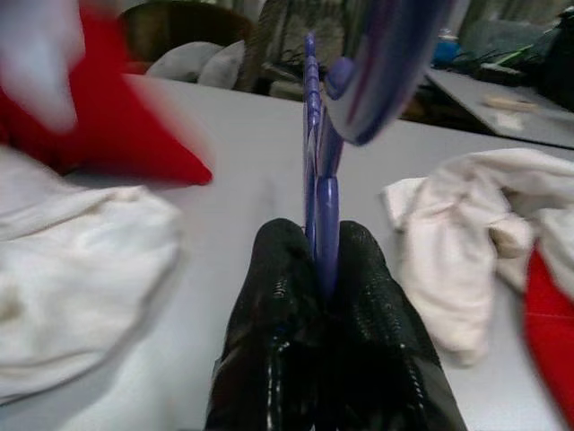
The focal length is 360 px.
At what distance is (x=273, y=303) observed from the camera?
0.06m

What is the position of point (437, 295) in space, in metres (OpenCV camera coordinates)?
(0.108, 0.058, 0.255)

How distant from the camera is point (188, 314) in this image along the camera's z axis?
0.692 feet

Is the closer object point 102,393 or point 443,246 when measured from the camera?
point 102,393

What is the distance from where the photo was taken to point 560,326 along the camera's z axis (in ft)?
0.81

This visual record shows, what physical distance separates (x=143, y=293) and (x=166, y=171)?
0.15 meters

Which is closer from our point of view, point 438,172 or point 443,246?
point 443,246

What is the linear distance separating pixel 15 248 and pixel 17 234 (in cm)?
1.5

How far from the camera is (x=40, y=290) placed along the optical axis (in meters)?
0.16

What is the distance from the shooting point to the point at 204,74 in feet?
3.86

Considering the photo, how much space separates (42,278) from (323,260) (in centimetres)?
14.6

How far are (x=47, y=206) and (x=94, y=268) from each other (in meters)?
0.05

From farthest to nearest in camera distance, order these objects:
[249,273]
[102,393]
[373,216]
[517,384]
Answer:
[373,216] → [517,384] → [102,393] → [249,273]

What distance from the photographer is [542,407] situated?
198 millimetres

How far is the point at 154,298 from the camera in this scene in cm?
21.6

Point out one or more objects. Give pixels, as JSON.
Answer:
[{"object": "thin purple wire hanger", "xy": [316, 162]}]

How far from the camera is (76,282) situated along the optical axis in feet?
0.56

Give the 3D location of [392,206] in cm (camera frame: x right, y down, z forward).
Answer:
(11.0, -0.7, 36.8)
